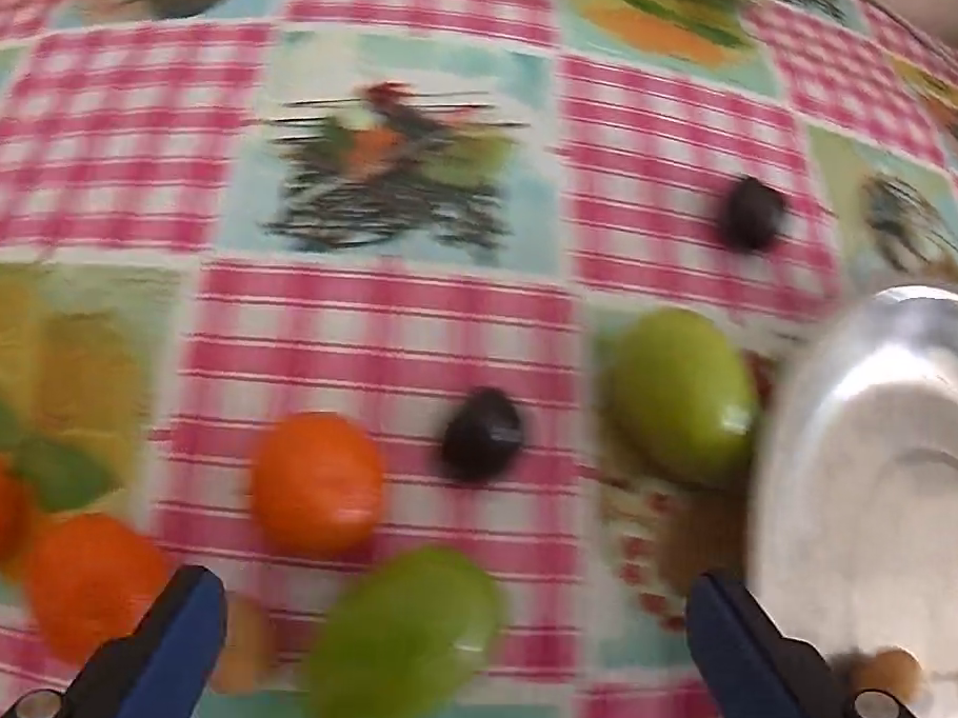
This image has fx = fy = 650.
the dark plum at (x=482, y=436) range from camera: 16.7 centimetres
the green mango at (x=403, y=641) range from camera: 13.7 centimetres
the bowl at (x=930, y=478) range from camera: 20.4 centimetres
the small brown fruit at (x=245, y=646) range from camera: 14.0 centimetres
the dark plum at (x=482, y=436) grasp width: 2.2 centimetres
